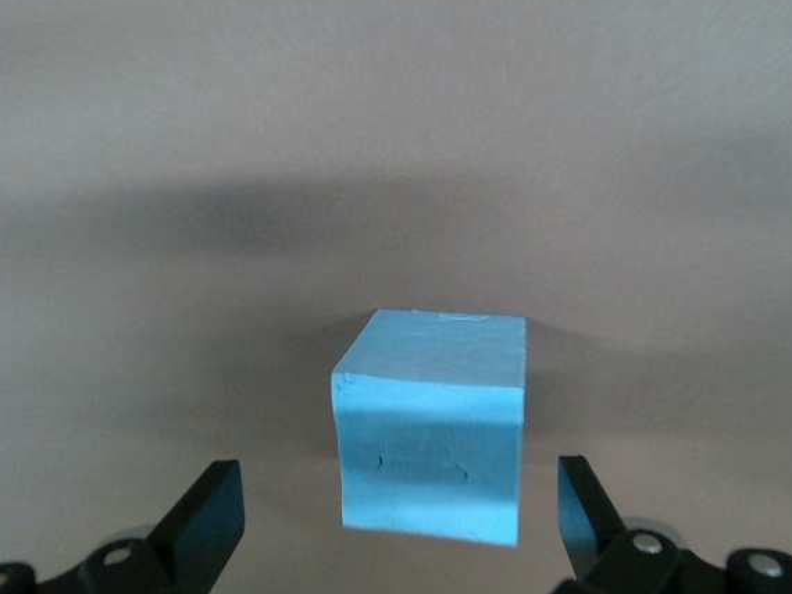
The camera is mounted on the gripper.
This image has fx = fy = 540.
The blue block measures 55 millimetres across.
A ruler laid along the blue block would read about 79 millimetres.
